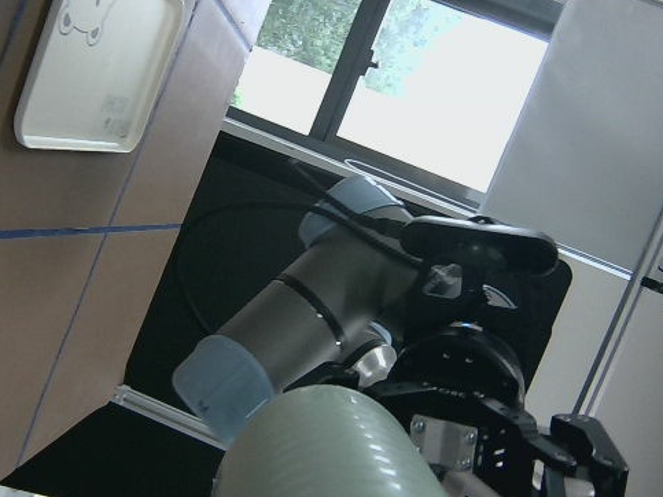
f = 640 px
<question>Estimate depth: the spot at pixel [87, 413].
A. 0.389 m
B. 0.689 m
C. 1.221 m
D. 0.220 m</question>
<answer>C</answer>
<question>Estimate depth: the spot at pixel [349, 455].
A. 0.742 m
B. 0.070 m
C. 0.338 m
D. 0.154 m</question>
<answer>D</answer>
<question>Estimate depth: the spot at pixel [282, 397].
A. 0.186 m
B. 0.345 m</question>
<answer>A</answer>
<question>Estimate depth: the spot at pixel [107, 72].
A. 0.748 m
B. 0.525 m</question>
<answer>A</answer>
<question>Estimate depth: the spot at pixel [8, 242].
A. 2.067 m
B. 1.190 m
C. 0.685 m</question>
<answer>C</answer>
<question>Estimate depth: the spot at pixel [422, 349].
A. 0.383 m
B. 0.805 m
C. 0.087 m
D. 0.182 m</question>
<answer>A</answer>
